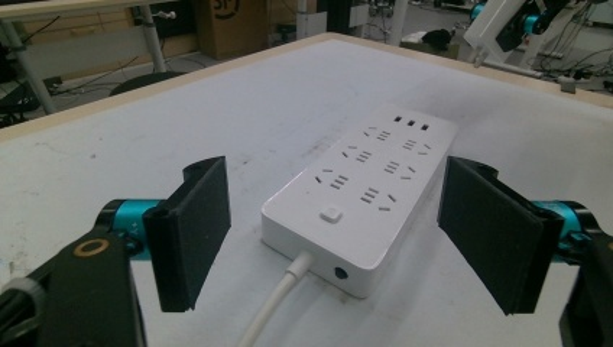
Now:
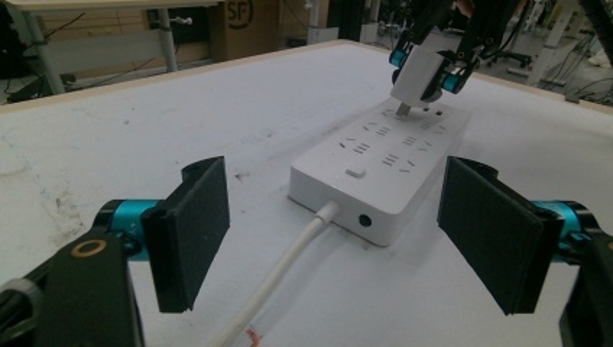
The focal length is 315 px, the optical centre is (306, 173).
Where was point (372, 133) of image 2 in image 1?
[351, 160]
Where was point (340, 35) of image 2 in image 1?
[329, 21]
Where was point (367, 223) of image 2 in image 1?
[344, 276]
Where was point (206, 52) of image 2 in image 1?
[194, 44]
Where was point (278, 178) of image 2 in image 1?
[252, 217]
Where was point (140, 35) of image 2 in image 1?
[124, 33]
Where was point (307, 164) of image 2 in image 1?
[278, 208]
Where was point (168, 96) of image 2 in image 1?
[139, 119]
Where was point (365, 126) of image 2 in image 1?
[344, 151]
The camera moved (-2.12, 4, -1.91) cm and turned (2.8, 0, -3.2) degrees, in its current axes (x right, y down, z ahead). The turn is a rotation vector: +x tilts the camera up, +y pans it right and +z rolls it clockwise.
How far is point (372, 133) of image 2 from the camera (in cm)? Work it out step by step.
Same point in image 1: (351, 160)
Lens distortion: small
Without the rotation = (351, 160) rotated by (-2.8, 0, 3.2) degrees = (351, 178)
Parallax in y = 178 - 133 = 45 px
Pixels from centre = 178 - 173 = 5 px
Depth = (focal length * move down - pixels from centre * move ahead) / parallax = (315 * 4 - 5 * (-1.91)) / 45 = (1260 - (-9.55)) / 45 = 1269.55 / 45 = 28.2 cm
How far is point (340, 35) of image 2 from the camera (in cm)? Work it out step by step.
Same point in image 1: (329, 21)
Lens distortion: small
Without the rotation = (329, 21) rotated by (-2.8, 0, 3.2) degrees = (336, 41)
Parallax in y = 41 - 35 = 6 px, too small to triangulate
Depth ≈ 151.6 cm
